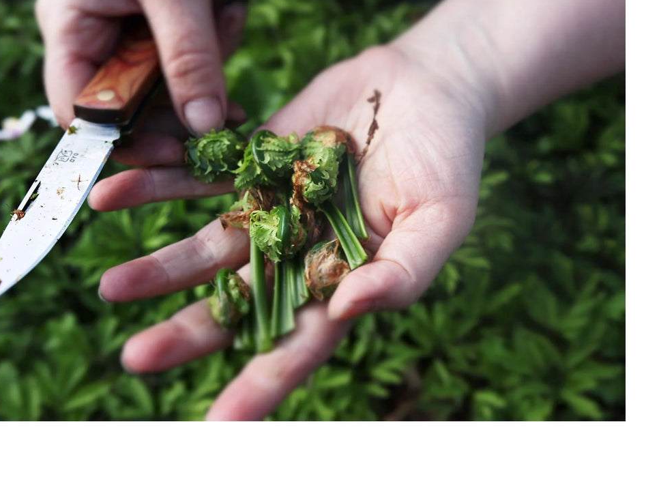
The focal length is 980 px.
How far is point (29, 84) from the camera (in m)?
0.460
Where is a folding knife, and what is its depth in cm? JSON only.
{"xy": [80, 155], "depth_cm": 38.4}
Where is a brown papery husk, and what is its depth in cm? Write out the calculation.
Pixel: (245, 215)
Opposite edges: (222, 227), (273, 192)
Size in pixels = sqrt((273 - 222)^2 + (227 - 192)^2) = 62 px
Actual size: about 2.4 cm
Distance from the camera = focal length * actual size / size in pixels = 980 * 2.4 / 62 = 37.9 cm
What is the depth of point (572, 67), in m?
0.452
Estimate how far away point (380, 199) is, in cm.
38.5
